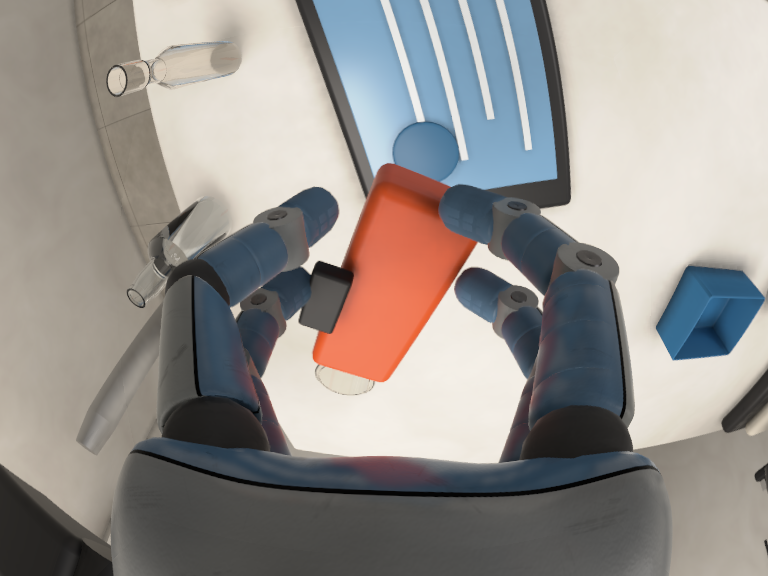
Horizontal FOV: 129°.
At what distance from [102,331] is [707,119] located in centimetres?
233.4

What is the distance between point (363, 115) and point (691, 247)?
64.7cm

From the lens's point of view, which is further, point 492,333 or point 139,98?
point 139,98

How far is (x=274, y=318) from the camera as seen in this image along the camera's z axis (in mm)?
125

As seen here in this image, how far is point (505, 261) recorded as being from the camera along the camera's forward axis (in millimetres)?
553

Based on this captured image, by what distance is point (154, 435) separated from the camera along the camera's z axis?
164.3 cm

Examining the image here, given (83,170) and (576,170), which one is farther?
(83,170)

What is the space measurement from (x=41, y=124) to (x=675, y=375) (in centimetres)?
257.4

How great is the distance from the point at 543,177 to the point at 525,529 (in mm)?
487

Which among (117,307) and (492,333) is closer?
(492,333)

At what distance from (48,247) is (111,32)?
1.031 metres

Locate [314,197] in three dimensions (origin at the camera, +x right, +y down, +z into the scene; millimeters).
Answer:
(-24, -31, 113)

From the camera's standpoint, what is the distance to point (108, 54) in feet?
3.079

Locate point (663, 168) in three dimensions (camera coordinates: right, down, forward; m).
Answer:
(0.455, -0.194, 0.397)

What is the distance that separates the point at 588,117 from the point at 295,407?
99.1 centimetres

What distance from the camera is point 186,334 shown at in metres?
0.057

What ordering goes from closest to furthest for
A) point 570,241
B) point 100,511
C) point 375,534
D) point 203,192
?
point 375,534
point 570,241
point 203,192
point 100,511

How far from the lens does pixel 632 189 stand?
1.419 ft

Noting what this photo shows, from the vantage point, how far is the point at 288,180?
0.505m

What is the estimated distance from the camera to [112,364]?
4.673 ft

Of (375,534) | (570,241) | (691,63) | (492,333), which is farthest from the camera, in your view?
(492,333)

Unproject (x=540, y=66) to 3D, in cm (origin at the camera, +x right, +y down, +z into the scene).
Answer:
(19.7, -27.8, 33.2)

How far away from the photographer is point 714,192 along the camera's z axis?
39.2cm
